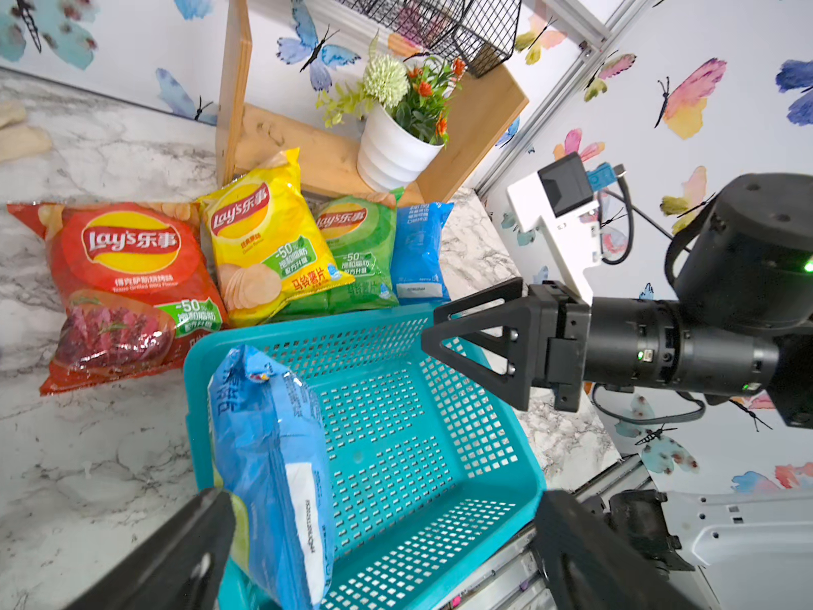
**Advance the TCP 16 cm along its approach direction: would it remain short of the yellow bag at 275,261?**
yes

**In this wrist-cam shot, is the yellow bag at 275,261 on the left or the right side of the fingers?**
left

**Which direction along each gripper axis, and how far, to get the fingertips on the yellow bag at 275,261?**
left: 12.2 cm, down: 4.0 cm, forward: 30.6 cm

